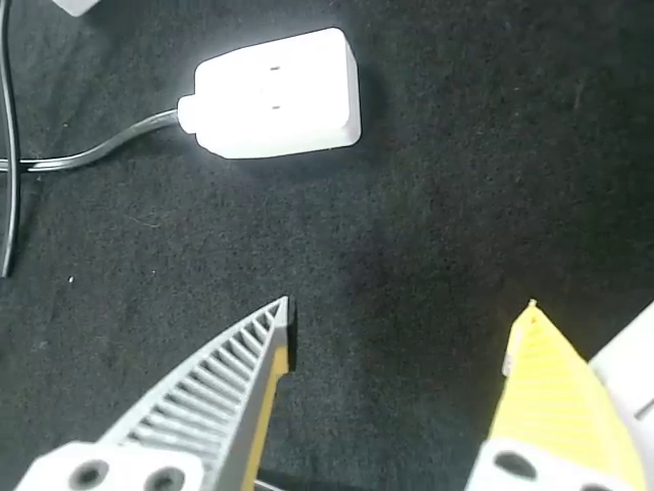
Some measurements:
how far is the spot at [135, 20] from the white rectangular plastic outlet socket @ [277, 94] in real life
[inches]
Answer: About 3.0 in, straight-line.
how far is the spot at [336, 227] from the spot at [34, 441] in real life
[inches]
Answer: About 5.0 in, straight-line.
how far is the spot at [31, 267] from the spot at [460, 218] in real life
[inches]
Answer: About 5.8 in, straight-line.
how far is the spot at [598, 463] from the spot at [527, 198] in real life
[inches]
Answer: About 2.5 in, straight-line.
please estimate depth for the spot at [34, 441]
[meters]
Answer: About 0.157 m.
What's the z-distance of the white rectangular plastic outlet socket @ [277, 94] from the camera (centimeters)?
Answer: It's 11.7 cm away.
